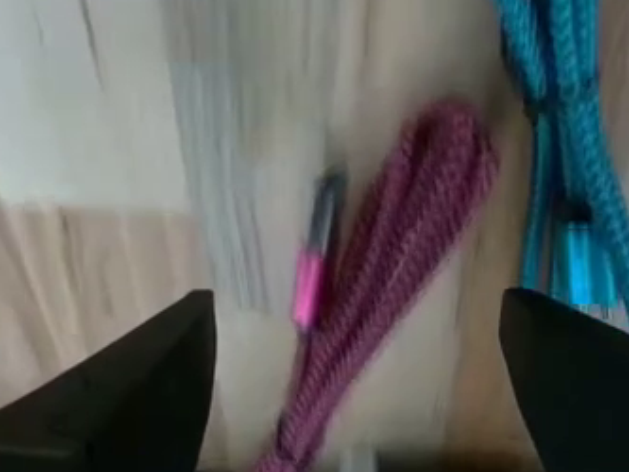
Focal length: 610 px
| which farther the spot at pixel (102, 84) or the spot at pixel (560, 321) | the spot at pixel (102, 84) |
| camera-to-spot at pixel (89, 280) distance | 6 inches |
| sensor-to-spot at pixel (0, 437) distance | 2 inches |
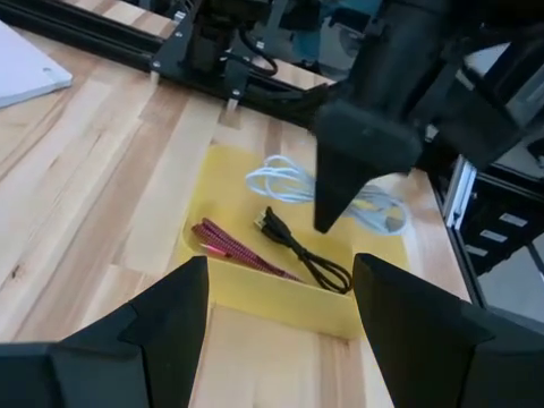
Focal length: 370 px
| which farther the spot at pixel (507, 332) or the spot at pixel (355, 370) | the spot at pixel (355, 370) |
| camera-to-spot at pixel (207, 241) distance | 13 inches |
| sensor-to-spot at pixel (7, 218) distance | 11 inches |
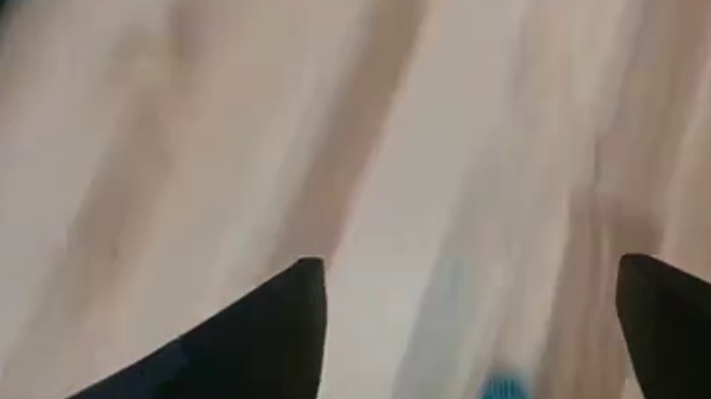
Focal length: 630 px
| which farther the spot at pixel (86, 310) or the spot at pixel (585, 246) | the spot at pixel (86, 310) |
| camera-to-spot at pixel (193, 181) distance | 12 inches |
| sensor-to-spot at pixel (359, 261) distance | 11 inches |
